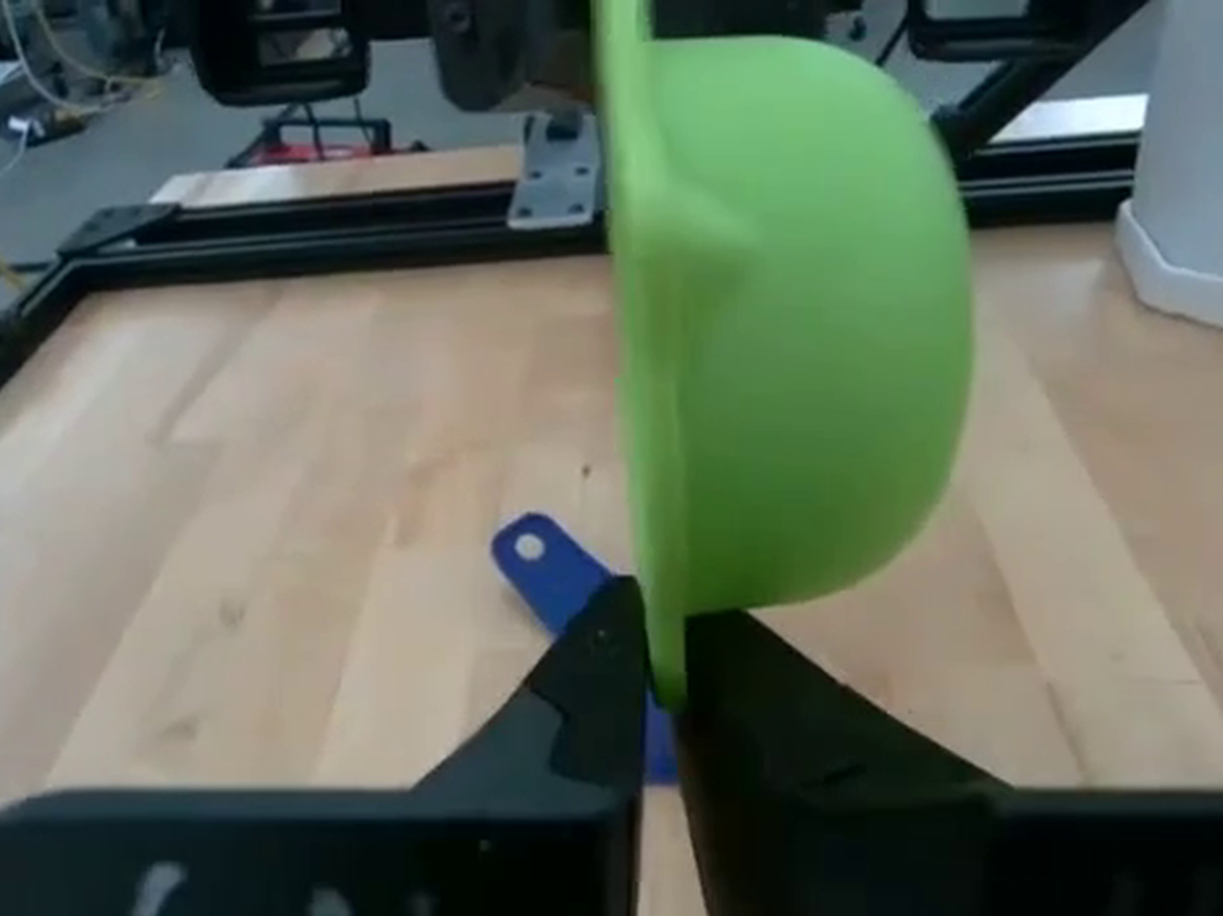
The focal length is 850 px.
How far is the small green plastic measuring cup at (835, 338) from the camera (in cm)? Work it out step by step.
True span ≈ 3.2 cm
Opposite edges: (626, 355), (969, 328)
Span in pixels = sqrt((969 - 626)^2 + (355 - 328)^2) = 344 px
Distance = focal length * true span / span in pixels = 850 * 3.2 / 344 = 7.9 cm
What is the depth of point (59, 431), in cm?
43.0
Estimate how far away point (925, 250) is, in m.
0.08
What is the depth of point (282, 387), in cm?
43.6
